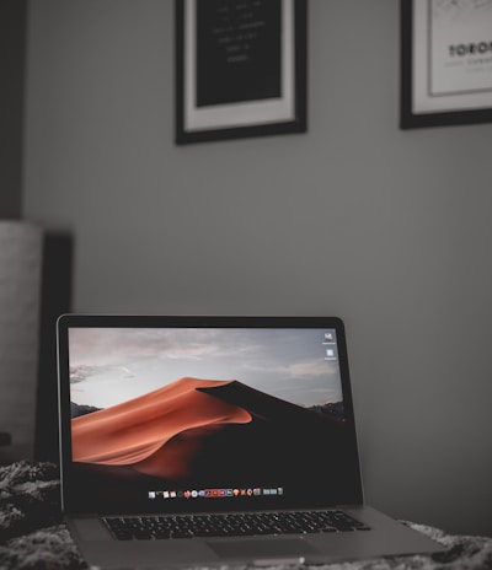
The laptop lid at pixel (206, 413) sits one hundred thirty-two centimetres from the camera.
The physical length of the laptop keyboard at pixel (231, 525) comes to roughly twenty-eight centimetres.
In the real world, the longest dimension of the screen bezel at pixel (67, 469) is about thirty-four centimetres.
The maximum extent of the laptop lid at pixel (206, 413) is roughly thirty-four centimetres.
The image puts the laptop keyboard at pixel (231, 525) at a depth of one hundred twenty-two centimetres.
